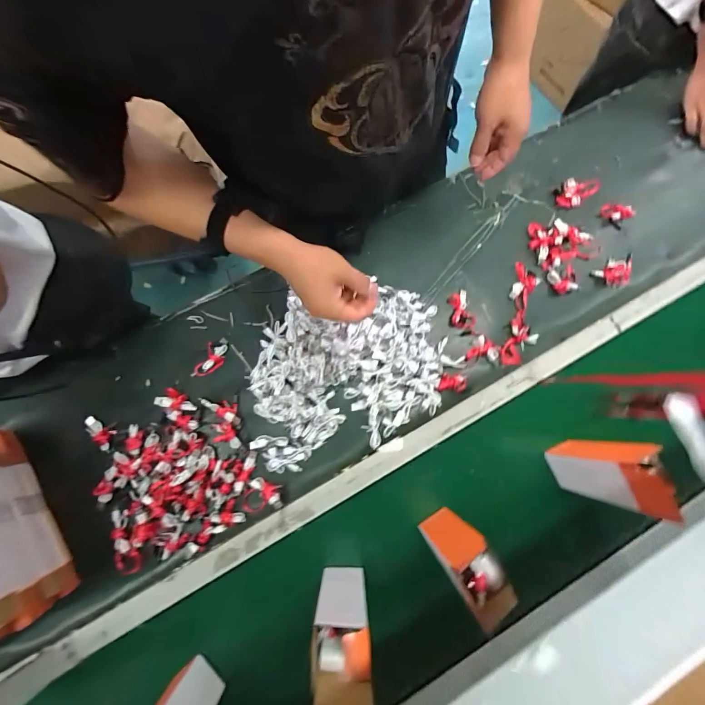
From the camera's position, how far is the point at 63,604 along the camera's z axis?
0.573m

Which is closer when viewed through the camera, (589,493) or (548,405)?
(589,493)

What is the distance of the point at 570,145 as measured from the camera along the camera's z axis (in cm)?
75.6

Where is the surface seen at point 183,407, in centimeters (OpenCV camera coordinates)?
(-29.8, 9.6, 62.0)

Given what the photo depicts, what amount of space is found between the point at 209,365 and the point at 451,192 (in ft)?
1.937

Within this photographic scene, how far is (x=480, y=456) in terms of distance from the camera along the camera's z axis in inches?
29.46

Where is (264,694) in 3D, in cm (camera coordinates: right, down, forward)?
(-14.7, 57.0, 58.6)

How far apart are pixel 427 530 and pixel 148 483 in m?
0.460

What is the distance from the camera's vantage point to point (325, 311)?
1.482 feet

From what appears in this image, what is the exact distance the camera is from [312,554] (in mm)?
753

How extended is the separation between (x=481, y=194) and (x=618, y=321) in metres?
0.370

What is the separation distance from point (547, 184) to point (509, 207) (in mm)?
97

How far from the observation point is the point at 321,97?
0.275 m

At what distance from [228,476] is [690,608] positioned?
0.594m

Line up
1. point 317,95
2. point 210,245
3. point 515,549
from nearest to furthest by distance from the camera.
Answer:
point 317,95
point 210,245
point 515,549

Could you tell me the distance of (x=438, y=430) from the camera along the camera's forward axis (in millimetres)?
633

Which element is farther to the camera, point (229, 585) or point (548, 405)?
point (548, 405)

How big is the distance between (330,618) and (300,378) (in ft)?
1.080

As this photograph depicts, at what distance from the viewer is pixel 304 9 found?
0.673 feet

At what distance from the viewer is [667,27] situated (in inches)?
30.48

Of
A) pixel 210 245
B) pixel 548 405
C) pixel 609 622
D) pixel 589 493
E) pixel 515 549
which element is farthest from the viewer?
pixel 548 405

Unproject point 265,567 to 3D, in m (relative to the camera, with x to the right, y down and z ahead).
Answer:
(-0.174, 0.431, 0.706)

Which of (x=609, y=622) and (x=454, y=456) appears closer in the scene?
(x=609, y=622)
